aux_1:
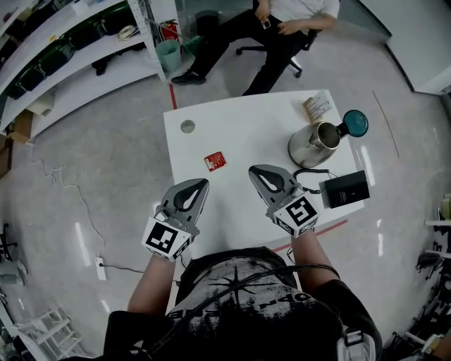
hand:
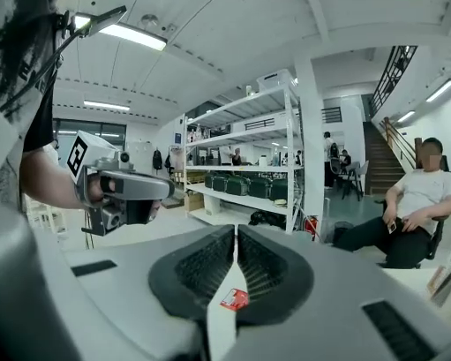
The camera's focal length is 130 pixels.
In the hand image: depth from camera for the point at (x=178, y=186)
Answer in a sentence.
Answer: It's 4.88m away.
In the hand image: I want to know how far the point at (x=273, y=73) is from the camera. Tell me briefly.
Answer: Maybe 1.21m.
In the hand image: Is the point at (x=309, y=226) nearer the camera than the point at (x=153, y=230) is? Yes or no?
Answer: Yes.
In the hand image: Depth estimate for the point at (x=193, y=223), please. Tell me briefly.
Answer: Depth: 2.44m.
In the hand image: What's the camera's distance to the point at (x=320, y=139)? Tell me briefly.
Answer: Estimated at 1.30m.
